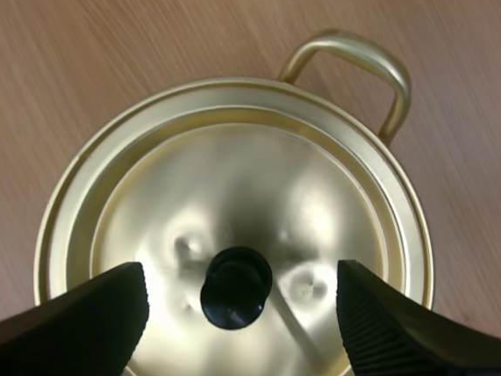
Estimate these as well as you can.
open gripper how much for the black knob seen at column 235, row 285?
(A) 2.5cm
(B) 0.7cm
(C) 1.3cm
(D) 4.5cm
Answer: A
